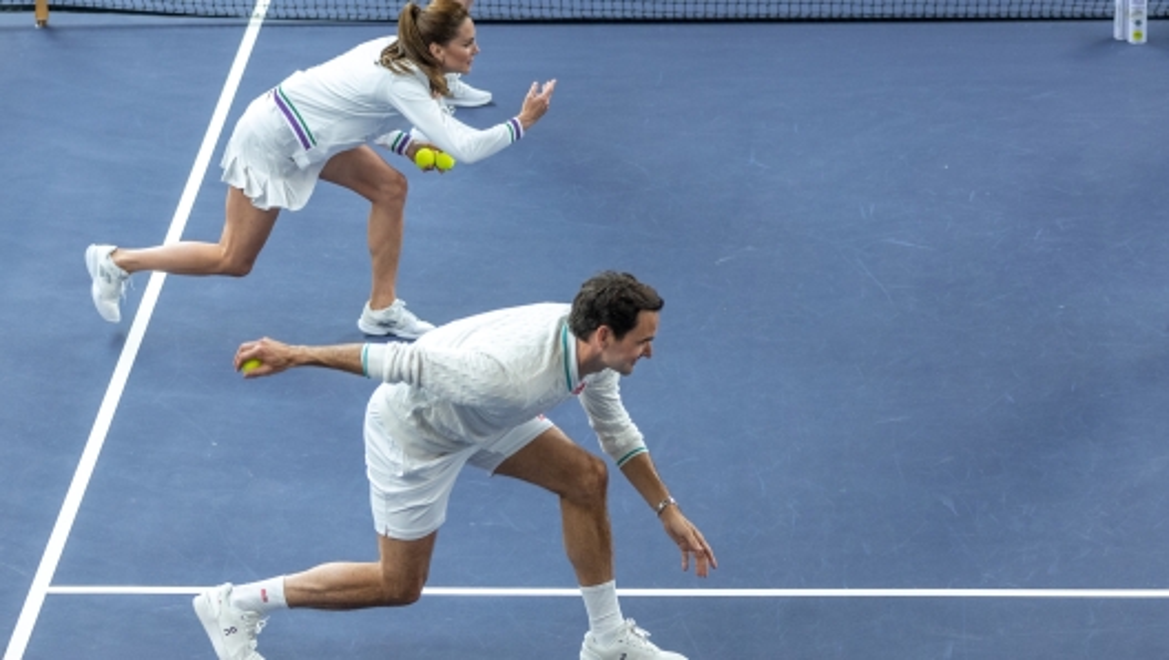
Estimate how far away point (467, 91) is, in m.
20.422
